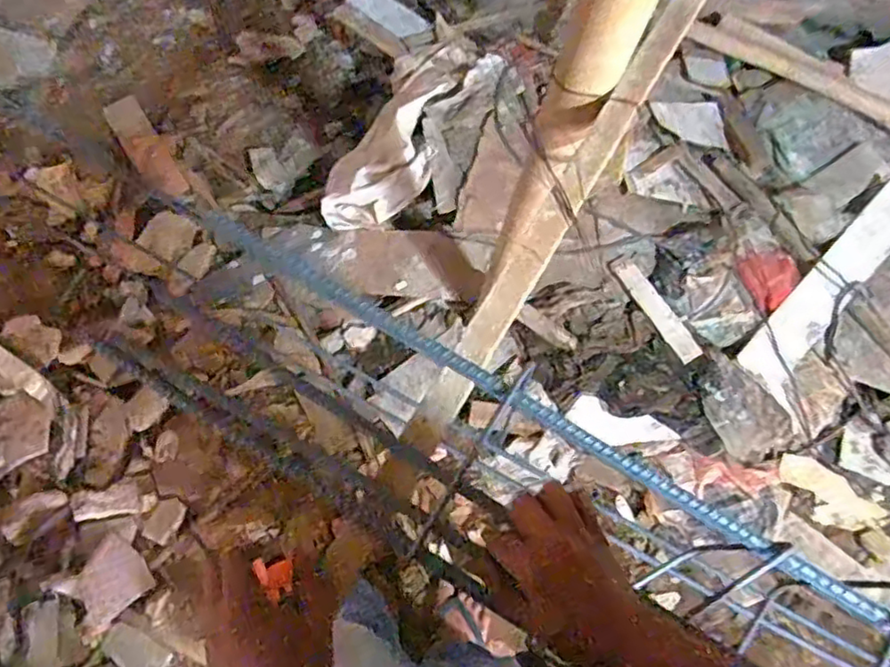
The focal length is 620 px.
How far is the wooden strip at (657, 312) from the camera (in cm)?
137.8
